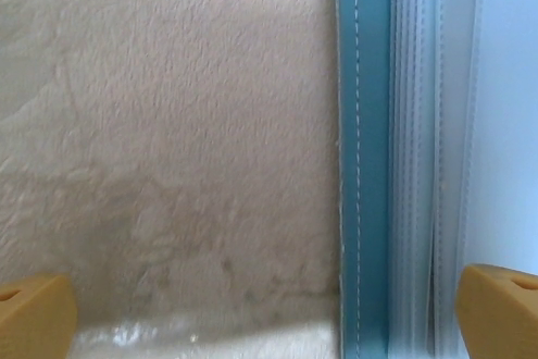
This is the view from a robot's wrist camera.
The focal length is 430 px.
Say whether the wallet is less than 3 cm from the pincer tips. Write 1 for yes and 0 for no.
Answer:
0
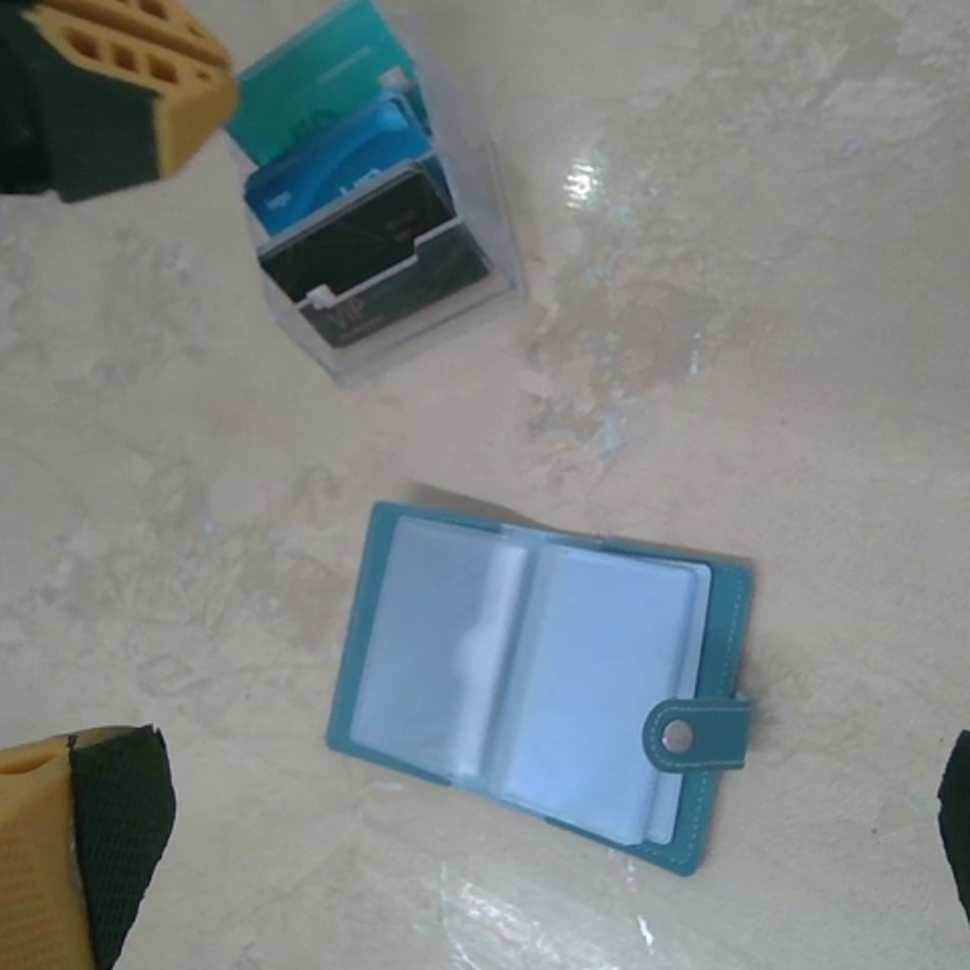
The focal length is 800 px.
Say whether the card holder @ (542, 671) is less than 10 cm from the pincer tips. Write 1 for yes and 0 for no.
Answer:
0
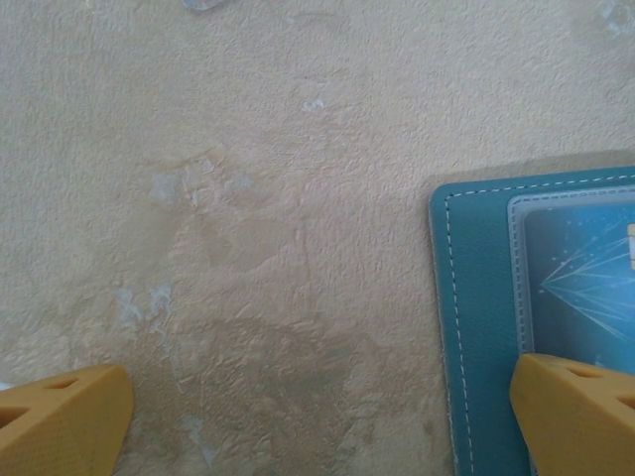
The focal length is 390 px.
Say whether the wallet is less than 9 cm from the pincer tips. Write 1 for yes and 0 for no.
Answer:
1
